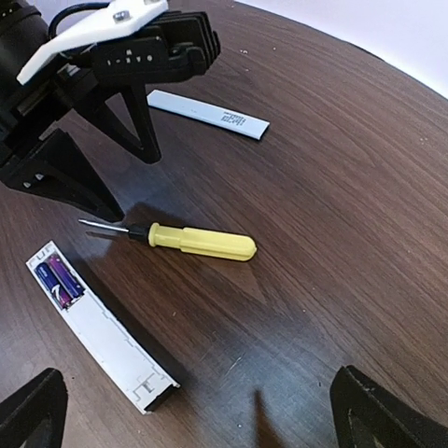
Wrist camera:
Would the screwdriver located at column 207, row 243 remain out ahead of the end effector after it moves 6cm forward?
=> yes
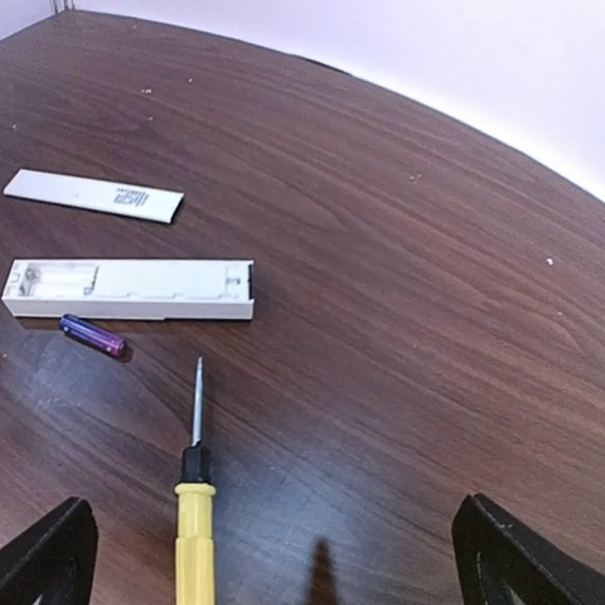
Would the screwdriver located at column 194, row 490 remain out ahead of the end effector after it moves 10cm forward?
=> no
